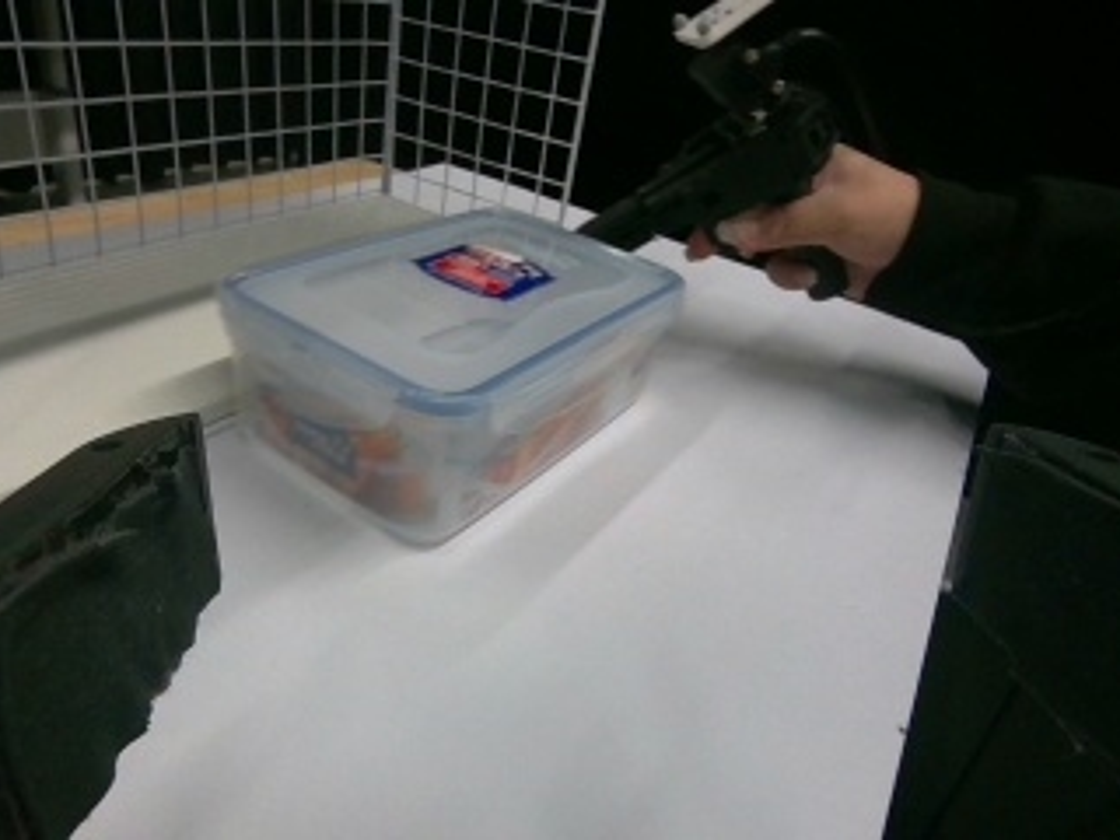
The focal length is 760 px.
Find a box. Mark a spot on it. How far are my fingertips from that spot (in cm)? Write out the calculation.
Where the fingertips would meet: at (579, 470), depth ≈ 11.4 cm
Box: at (446, 341), depth ≈ 27.4 cm
Forward = object depth - fingertip depth = 27.4 - 11.4 = 16.0 cm
Right of the fingertips ≈ -3.4 cm
Down from the fingertips ≈ -3.6 cm
Straight-line distance = √(forward² + right² + down²) = √(16.0² + (-3.4)² + (-3.6)²) = 16.7 cm
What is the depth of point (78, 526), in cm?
6.6
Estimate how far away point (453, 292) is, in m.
0.314
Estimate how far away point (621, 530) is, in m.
0.305
